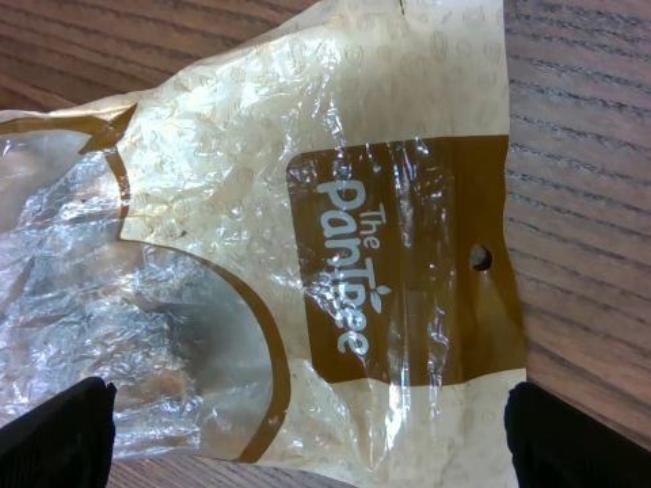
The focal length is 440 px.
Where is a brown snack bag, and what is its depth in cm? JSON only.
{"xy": [210, 239], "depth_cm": 13.0}
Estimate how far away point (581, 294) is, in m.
0.129
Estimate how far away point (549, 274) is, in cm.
13.0
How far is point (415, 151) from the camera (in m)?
0.120
